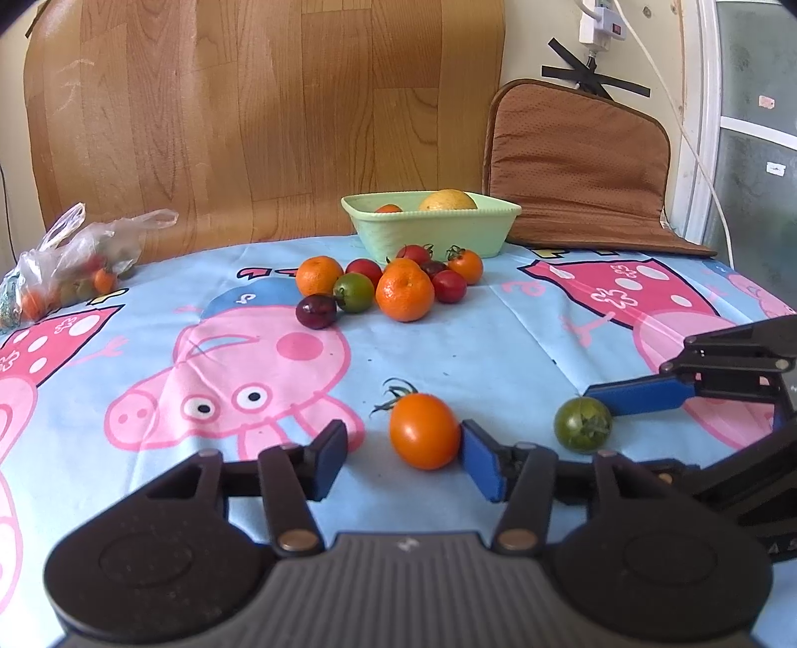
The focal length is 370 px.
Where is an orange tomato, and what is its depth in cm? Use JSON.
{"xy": [425, 431], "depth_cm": 13.8}
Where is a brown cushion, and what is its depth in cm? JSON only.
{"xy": [573, 165], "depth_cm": 49.2}
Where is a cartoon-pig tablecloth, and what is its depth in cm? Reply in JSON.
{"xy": [498, 349], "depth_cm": 22.7}
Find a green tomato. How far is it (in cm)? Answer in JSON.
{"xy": [583, 424], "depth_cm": 14.6}
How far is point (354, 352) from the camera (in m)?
0.227
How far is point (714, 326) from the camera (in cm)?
24.8
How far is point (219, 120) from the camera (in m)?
0.389
